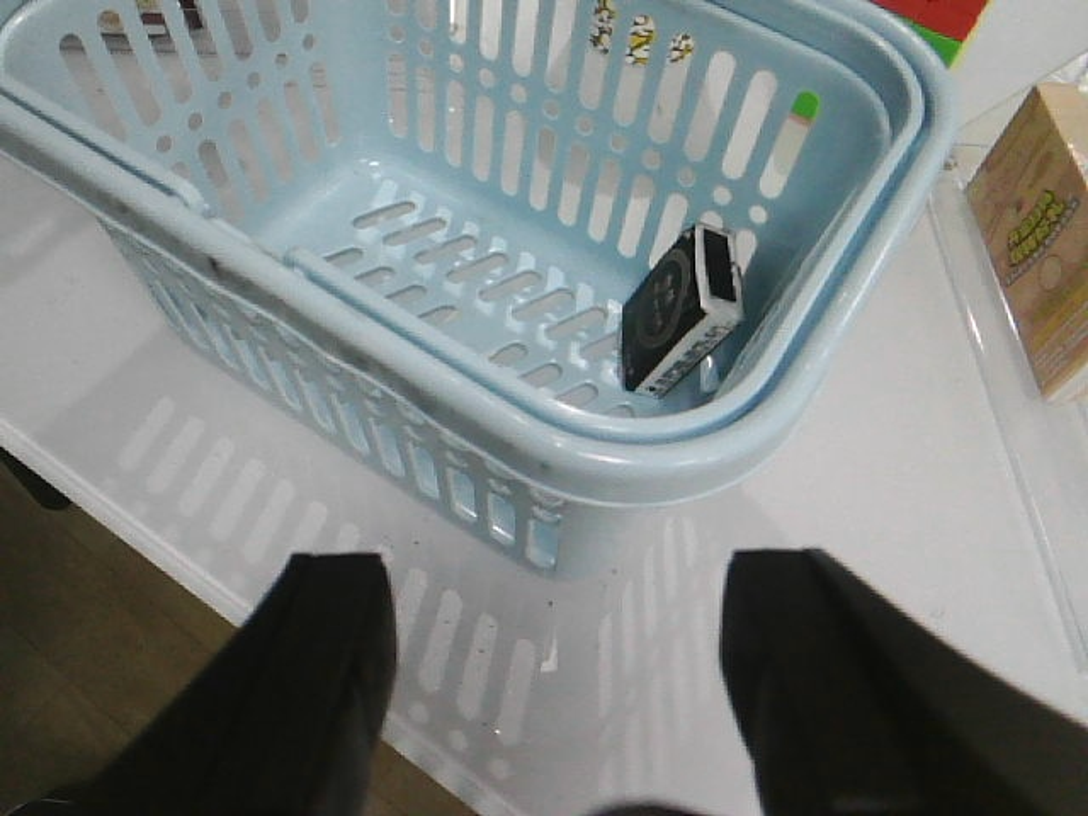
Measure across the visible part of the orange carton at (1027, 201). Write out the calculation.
Real size ≈ 14.4 cm
Edges: (1027, 97), (1027, 356)
Size in pixels = 356 - 97 = 259 px
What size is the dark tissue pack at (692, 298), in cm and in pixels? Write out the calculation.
Real size ≈ 8.3 cm
Edges: (624, 380), (734, 250)
Size in pixels = √((734 - 624)² + (380 - 250)²) = 170 px
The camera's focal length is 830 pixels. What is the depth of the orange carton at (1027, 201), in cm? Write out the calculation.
Distance from the camera = focal length × real size / size in pixels = 830 × 14.4 / 259 = 46.1 cm
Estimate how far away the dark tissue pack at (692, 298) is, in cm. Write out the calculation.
Distance from the camera = focal length × real size / size in pixels = 830 × 8.3 / 170 = 40.5 cm
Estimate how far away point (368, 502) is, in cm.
39.4
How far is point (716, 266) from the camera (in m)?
0.383
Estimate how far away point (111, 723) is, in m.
1.080
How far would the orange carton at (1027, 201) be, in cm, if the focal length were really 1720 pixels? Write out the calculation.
Distance from the camera = focal length × real size / size in pixels = 1720 × 14.4 / 259 = 95.6 cm
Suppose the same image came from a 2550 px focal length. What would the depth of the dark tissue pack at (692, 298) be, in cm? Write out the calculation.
Distance from the camera = focal length × real size / size in pixels = 2550 × 8.3 / 170 = 124.5 cm
